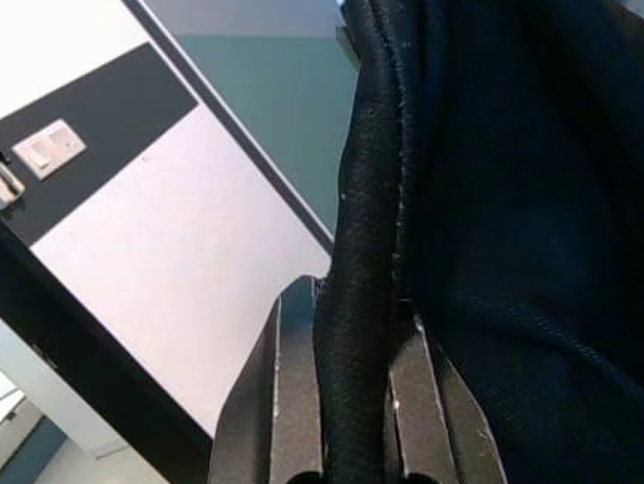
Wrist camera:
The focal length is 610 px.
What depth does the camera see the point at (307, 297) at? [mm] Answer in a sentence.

The z-distance from the camera to the point at (307, 297) is 84 mm.

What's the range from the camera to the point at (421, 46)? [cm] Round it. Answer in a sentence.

The z-distance from the camera to the point at (421, 46) is 9 cm.

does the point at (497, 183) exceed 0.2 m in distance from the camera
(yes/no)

No.

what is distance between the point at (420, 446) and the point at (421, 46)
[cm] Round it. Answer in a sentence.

The segment joining the point at (420, 446) and the point at (421, 46) has a length of 5 cm.

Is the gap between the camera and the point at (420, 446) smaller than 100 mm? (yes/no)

Yes.

